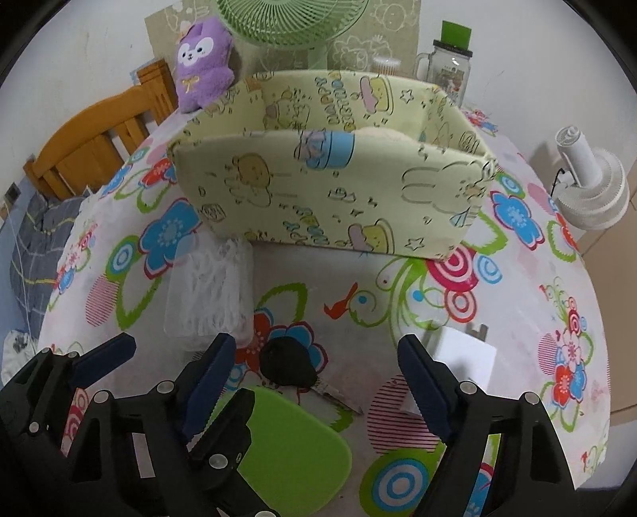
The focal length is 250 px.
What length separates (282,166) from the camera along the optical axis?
0.386 ft

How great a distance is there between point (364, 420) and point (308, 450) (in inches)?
1.52

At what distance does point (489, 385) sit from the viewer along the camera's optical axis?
0.129 m

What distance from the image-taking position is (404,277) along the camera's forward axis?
0.175m

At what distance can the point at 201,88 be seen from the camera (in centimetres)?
33.4

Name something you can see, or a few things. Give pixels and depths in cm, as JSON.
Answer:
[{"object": "green disc", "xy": [291, 449], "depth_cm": 11.5}, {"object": "white charger", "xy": [466, 354], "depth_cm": 11.9}, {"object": "black-headed key", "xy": [289, 368], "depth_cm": 14.4}, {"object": "yellow fabric bin", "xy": [331, 191], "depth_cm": 13.1}]

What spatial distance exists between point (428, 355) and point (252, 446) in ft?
0.371

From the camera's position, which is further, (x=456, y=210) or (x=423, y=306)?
(x=423, y=306)

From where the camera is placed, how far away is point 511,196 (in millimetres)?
221

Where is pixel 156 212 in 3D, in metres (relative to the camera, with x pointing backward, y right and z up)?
(-0.230, -0.182, 0.068)

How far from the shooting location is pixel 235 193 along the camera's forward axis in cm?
14.3

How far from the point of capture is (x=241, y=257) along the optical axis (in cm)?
17.5

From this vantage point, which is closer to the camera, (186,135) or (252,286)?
(186,135)

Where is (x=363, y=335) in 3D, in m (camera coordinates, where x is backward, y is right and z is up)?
(-0.156, 0.031, -0.042)

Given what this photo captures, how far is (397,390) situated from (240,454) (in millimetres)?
103

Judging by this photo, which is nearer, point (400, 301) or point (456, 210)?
point (456, 210)

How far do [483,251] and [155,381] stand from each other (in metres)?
0.292

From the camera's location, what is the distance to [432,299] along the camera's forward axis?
165 millimetres
